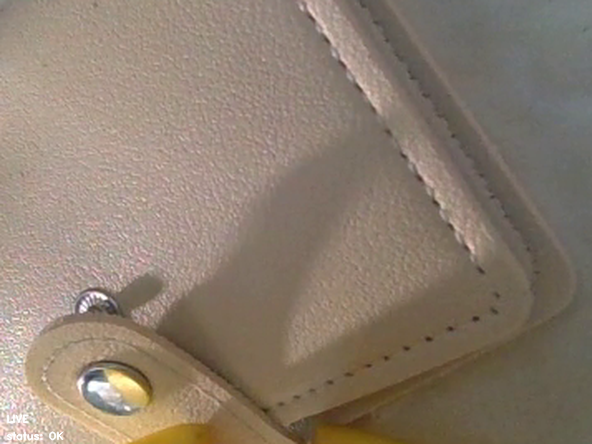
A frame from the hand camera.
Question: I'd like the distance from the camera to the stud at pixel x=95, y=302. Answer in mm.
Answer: The depth is 93 mm.

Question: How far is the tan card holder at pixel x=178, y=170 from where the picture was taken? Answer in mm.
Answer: 83 mm.

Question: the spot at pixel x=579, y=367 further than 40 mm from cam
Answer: yes

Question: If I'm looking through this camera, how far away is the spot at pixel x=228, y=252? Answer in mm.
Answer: About 83 mm.

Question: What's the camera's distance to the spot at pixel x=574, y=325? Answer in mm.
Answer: About 81 mm from the camera.

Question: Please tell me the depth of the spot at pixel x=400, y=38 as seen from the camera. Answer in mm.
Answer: Depth: 84 mm.

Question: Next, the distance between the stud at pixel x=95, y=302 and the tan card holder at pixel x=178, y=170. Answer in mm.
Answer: Best guess: 25 mm.

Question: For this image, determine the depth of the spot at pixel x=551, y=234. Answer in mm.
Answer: It's 81 mm away.

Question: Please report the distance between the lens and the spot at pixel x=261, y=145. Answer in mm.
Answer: Its depth is about 78 mm.

